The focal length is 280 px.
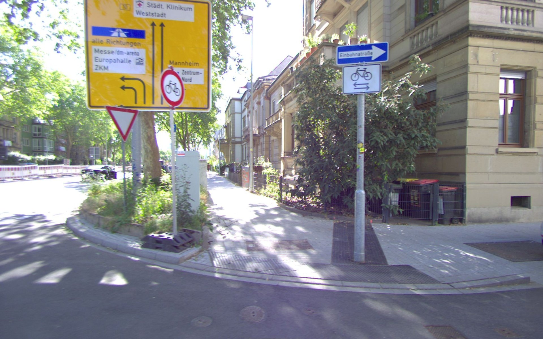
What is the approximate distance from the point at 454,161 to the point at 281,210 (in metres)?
4.93

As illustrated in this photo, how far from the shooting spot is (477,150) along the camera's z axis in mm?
7305

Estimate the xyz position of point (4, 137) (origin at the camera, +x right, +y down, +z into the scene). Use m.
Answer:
(-53.74, -6.63, 55.68)

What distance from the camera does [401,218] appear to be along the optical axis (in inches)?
297

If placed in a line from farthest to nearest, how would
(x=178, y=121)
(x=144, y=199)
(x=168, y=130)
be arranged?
(x=178, y=121) > (x=168, y=130) > (x=144, y=199)

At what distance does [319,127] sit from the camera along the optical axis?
28.3 ft

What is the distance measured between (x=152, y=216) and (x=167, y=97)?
2.35 m

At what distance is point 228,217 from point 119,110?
11.6 feet

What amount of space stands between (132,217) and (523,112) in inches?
406

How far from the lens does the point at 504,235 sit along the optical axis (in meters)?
5.96

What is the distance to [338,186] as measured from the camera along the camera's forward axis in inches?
285

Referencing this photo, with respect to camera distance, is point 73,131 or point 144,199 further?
point 73,131

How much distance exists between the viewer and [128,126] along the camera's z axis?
6428mm

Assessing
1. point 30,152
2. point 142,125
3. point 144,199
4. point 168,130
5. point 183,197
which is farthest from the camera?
point 30,152

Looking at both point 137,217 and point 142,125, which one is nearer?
point 137,217

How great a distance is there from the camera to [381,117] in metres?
6.38

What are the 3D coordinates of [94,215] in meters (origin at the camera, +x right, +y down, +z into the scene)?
(-4.02, 0.94, 6.25)

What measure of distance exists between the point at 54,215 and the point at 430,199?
10087mm

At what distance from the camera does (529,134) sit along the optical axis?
7.64 m

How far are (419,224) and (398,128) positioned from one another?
2.29 metres

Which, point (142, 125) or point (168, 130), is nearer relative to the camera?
point (142, 125)

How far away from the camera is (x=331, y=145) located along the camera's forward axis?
8.17 metres

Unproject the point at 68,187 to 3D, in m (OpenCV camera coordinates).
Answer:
(-12.49, 0.92, 17.00)
